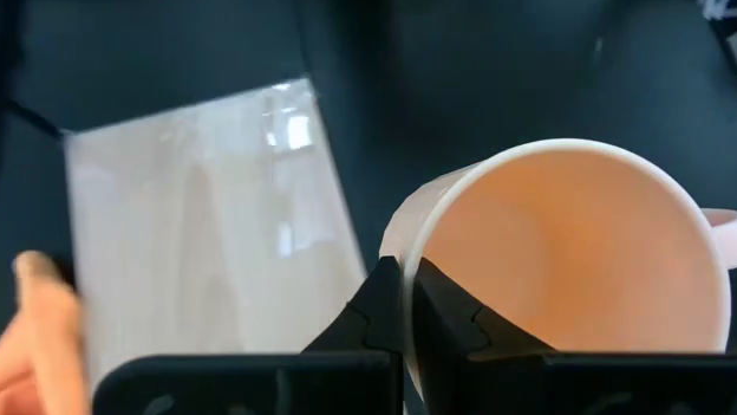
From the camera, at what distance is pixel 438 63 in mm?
390

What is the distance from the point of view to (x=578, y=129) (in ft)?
1.209

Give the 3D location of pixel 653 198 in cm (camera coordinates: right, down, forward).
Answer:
(8.1, -0.3, 10.7)

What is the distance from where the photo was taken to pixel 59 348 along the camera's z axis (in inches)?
9.77

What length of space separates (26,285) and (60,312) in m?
0.036

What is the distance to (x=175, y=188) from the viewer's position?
302mm

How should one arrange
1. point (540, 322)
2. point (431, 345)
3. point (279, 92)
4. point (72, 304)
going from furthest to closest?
point (279, 92) → point (72, 304) → point (540, 322) → point (431, 345)

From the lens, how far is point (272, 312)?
271 millimetres

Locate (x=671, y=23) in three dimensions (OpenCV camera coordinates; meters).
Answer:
(0.328, -0.200, 0.412)

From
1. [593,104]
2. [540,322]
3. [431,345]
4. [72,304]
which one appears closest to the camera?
[431,345]

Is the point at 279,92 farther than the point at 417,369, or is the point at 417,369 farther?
the point at 279,92

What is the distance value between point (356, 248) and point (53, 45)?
0.377m

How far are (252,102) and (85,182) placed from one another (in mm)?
147

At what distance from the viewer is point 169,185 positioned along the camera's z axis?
0.303 meters

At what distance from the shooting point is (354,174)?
1.149 feet

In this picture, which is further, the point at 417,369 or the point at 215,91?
the point at 215,91

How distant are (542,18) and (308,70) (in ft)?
0.848

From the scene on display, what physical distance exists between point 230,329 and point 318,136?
163mm

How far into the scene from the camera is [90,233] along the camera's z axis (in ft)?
0.949

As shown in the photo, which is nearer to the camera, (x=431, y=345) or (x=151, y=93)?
(x=431, y=345)

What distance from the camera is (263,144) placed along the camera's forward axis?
317 millimetres

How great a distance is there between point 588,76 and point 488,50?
4.13 inches

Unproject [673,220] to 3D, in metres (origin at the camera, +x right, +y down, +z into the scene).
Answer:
(0.087, 0.004, 0.108)
